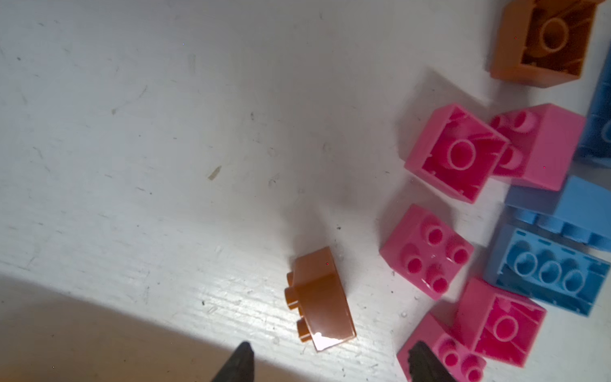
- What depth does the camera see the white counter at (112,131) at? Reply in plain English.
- The white counter at (112,131) is at a depth of 13.8 centimeters.
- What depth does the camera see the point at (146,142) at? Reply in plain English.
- The point at (146,142) is at a depth of 13.9 centimeters.
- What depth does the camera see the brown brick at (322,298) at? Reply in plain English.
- The brown brick at (322,298) is at a depth of 11.5 centimeters.
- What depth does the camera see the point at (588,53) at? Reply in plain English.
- The point at (588,53) is at a depth of 13.1 centimeters.
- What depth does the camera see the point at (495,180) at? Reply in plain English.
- The point at (495,180) is at a depth of 14.0 centimeters.
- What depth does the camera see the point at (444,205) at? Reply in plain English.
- The point at (444,205) is at a depth of 14.2 centimeters.
